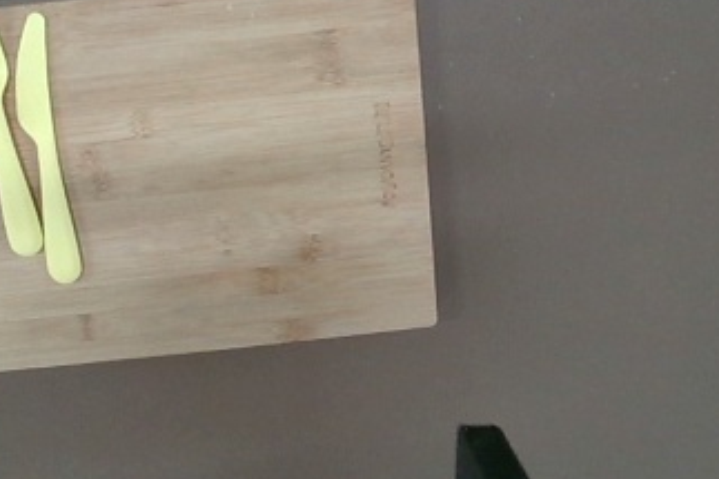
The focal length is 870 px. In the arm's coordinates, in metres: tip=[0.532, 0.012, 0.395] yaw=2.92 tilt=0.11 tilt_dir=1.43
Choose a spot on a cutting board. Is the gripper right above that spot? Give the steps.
Cutting board: pixel (239, 119)
Going straight down, the gripper lands at: (236, 97)
Gap right in the image ≈ 0.001 m
Gap up in the image ≈ -0.014 m
Image right, in the arm's axes = (cos(yaw), sin(yaw)) = (cos(2.92), sin(2.92)) = (-0.976, 0.220)
Image up, in the arm's axes = (-sin(yaw), cos(yaw)) = (-0.220, -0.976)
Move = gap right × image right + gap up × image up = 0.001 × (-0.976, 0.220) + (-0.014) × (-0.220, -0.976) = (0.002, 0.014) m
Goal = tip + move = (0.532, 0.012) + (0.002, 0.014) = (0.534, 0.026) m
Length of the move = √(0.002² + 0.014²) = 0.014 m
Lined up (within 0.02 m)? 0.014 < 0.02, so yes
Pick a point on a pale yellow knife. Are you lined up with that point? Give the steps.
Pale yellow knife: pixel (32, 65)
Going straight down, the gripper lands at: (236, 97)
Gap right in the image ≈ -0.126 m
Gap up in the image ≈ 0.024 m
Image right, in the arm's axes = (cos(yaw), sin(yaw)) = (cos(2.92), sin(2.92)) = (-0.976, 0.220)
Image up, in the arm's axes = (-sin(yaw), cos(yaw)) = (-0.220, -0.976)
Move = gap right × image right + gap up × image up = -0.126 × (-0.976, 0.220) + 0.024 × (-0.220, -0.976) = (0.118, -0.051) m
Goal = tip + move = (0.532, 0.012) + (0.118, -0.051) = (0.650, -0.039) m
Length of the move = √(0.118² + (-0.051)²) = 0.129 m
Lined up (within 0.02 m)? 0.129 ≥ 0.02, so no
